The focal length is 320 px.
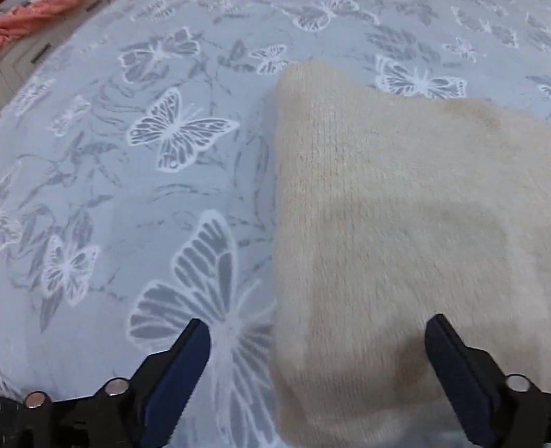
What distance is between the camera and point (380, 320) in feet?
0.40

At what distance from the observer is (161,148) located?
0.29 m

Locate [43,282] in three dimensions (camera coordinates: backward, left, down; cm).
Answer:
(-23.5, 21.5, 5.0)

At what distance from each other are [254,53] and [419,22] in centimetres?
27.5

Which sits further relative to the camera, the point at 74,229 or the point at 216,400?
the point at 74,229

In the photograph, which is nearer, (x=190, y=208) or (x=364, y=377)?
(x=364, y=377)

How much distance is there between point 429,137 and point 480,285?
0.10 metres

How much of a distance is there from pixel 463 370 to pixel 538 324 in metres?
0.09

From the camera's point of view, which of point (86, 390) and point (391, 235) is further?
point (86, 390)

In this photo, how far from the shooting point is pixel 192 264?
9.04 inches

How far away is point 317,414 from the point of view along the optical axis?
121 millimetres

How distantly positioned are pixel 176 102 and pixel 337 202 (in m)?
0.25

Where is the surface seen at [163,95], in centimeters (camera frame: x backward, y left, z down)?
(-33.6, 13.3, -14.7)

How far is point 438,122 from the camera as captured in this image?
201 millimetres

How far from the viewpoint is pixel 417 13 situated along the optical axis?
422 millimetres

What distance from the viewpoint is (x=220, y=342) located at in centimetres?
20.0

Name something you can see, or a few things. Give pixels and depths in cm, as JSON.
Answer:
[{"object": "cream fuzzy knitted garment", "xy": [426, 226], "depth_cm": 14.6}]

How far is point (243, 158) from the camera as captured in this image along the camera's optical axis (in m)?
0.27
